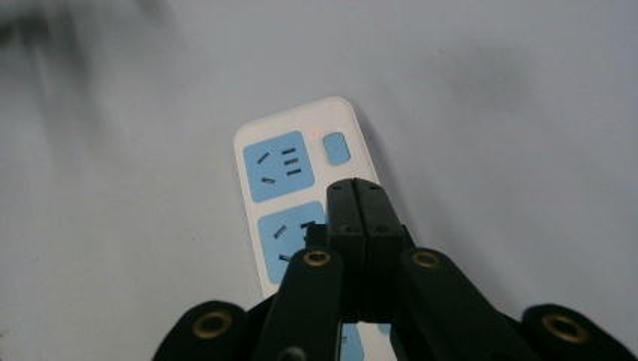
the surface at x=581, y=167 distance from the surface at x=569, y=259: 5.2cm
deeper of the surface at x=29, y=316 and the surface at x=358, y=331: The surface at x=29, y=316
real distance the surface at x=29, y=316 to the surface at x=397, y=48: 29.2cm
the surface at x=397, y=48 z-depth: 22.2cm
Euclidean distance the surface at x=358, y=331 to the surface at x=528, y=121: 15.5cm
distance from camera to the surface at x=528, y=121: 19.1cm
